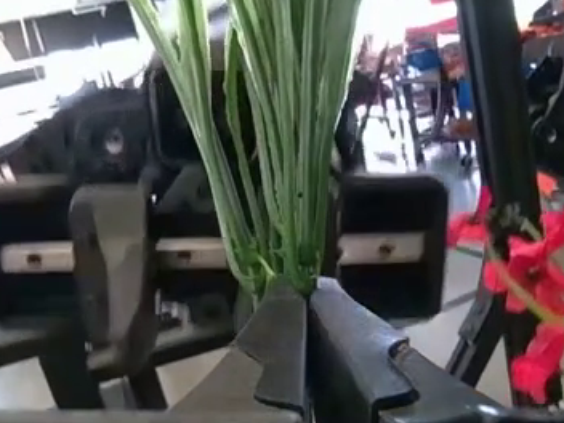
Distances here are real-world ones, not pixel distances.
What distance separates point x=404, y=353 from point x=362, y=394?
1.0 centimetres
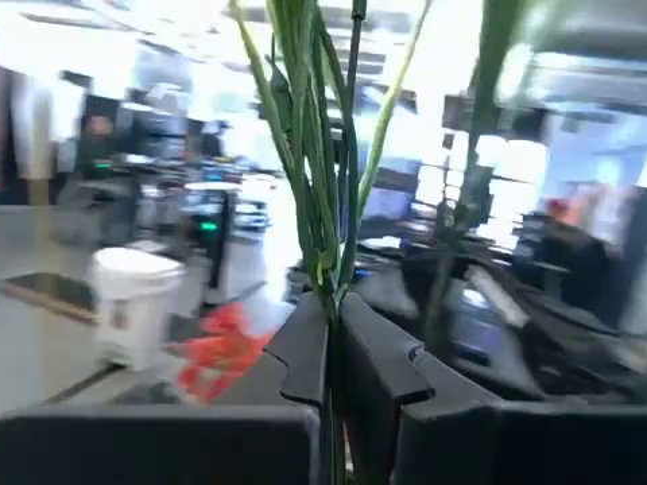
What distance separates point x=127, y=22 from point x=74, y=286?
268.6 centimetres
